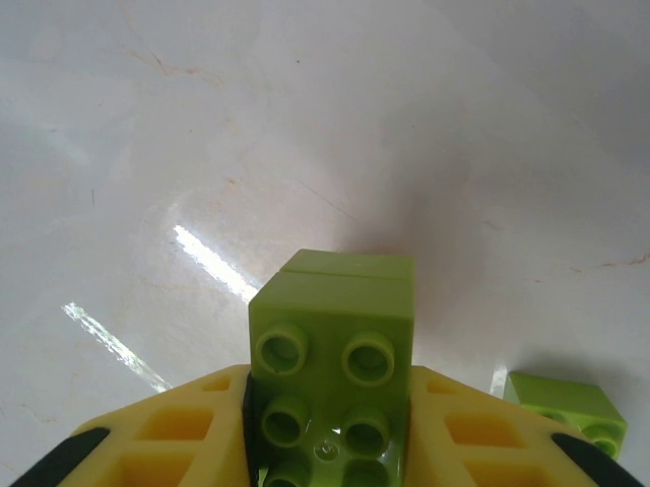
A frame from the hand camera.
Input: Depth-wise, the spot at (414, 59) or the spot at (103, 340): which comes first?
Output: The spot at (414, 59) is closer.
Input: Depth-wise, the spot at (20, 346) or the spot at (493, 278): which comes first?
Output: The spot at (493, 278) is closer.
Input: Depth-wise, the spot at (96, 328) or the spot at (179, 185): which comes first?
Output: The spot at (179, 185) is closer.
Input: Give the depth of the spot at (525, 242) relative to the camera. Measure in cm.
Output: Roughly 13.5 cm from the viewpoint.
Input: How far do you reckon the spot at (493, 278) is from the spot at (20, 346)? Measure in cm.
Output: Just about 22.7 cm.
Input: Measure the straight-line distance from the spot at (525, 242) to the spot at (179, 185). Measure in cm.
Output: Approximately 13.0 cm.
